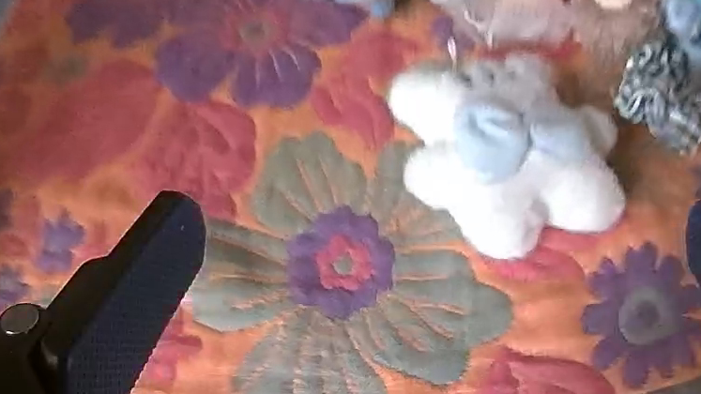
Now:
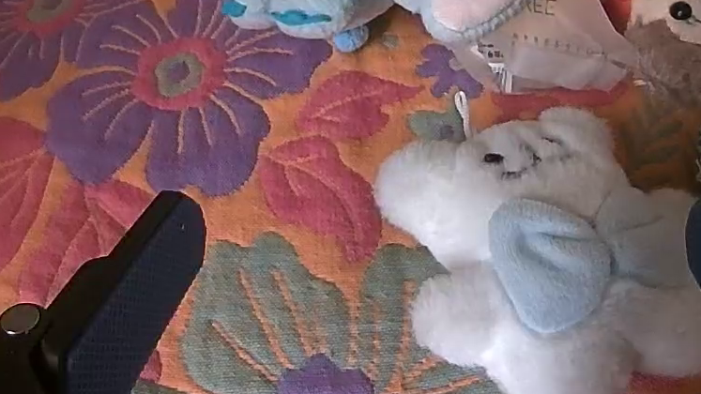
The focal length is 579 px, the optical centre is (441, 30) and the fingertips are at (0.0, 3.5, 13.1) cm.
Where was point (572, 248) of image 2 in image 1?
[503, 127]
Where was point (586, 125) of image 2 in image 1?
[536, 64]
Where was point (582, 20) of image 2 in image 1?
out of view
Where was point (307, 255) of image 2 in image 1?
[341, 145]
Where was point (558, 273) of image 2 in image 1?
[492, 141]
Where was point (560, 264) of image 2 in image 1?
[494, 136]
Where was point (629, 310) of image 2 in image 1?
[540, 172]
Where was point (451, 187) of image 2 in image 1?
[436, 94]
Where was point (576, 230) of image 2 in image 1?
[508, 117]
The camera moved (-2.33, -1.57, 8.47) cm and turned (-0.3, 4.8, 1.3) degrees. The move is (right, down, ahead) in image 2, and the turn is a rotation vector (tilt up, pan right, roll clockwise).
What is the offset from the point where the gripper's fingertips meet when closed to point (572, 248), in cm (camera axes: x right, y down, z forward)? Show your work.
Match in image 1: (503, 127)
Lens distortion: too large to triangulate
Depth: about 12.1 cm
Right of the camera: about 2.9 cm
Down from the camera: about 4.9 cm
From the fingertips = (right, down, depth) - fingertips = (2.9, 4.9, 12.1) - (0.0, 3.5, 13.1) = (2.9, 1.4, -1.0) cm
Would the fingertips close on that exact spot? maybe
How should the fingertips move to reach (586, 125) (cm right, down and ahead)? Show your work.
Match in image 1: (536, 64)
Lens distortion: small
Without the rotation = (536, 64) rotated by (0.3, -4.8, -1.3) degrees = (487, 59)
Parallax in x = 487 - 586 = -99 px
Pixels from centre = 487 - 441 = 46 px
Depth = (focal length * move right - pixels from centre * move ahead) / parallax = (579 * (-2.33) - 46 * 8.47) / (-99) = (-1349.07 - 389.62) / (-99) = -1738.69 / (-99) = 17.6 cm
Right of the camera: about 4.6 cm
Down from the camera: about 3.0 cm
From the fingertips = (right, down, depth) - fingertips = (4.6, 3.0, 17.6) - (0.0, 3.5, 13.1) = (4.6, -0.5, 4.5) cm
Would the fingertips close on that exact spot? no
